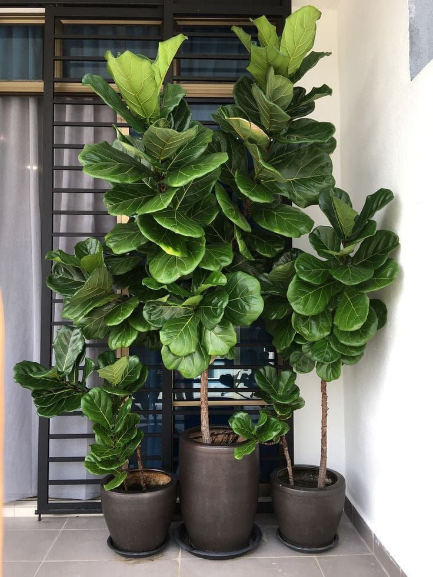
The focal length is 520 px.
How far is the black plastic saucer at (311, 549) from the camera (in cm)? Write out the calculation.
Endpoints: (276, 535), (338, 541)
Physical size ≈ 30.0 cm
Size in pixels = √((338 − 276)² + (541 − 535)²) = 62 px
Depth = focal length × physical size ÷ size in pixels = 520 × 30.0 ÷ 62 = 251.6 cm
